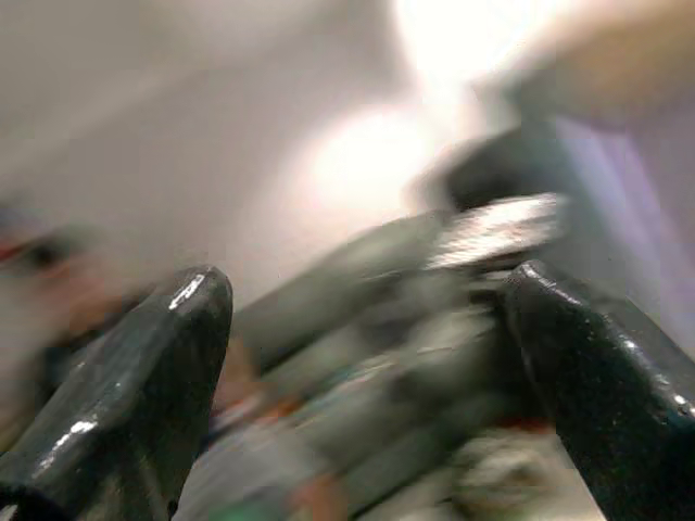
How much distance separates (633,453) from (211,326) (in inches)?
2.84

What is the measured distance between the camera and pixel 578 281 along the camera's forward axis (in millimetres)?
85

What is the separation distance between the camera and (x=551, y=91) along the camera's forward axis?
2.865 ft

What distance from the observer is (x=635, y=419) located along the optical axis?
0.061m

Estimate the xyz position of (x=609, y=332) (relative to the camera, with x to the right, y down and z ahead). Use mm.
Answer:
(40, 12, 67)

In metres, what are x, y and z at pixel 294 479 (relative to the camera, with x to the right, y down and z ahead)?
(-0.112, 0.460, 0.901)

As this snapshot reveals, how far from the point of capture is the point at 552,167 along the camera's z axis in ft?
2.907

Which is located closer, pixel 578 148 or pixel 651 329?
pixel 651 329

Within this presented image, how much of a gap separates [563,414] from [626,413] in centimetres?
1.8

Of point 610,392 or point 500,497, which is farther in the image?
point 500,497

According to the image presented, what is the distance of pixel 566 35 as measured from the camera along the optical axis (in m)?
0.860

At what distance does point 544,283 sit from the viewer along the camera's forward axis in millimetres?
86

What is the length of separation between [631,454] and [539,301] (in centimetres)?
3.1

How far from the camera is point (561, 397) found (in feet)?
0.261

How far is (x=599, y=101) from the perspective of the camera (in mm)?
838

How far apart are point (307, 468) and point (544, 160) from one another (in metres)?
0.811

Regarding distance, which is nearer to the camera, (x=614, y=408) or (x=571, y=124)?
(x=614, y=408)

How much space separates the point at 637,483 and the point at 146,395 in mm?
71

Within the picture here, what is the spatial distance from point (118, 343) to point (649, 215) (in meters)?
1.013

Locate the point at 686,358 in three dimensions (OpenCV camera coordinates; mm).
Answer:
(48, 15, 63)

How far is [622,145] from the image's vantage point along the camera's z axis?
843 millimetres
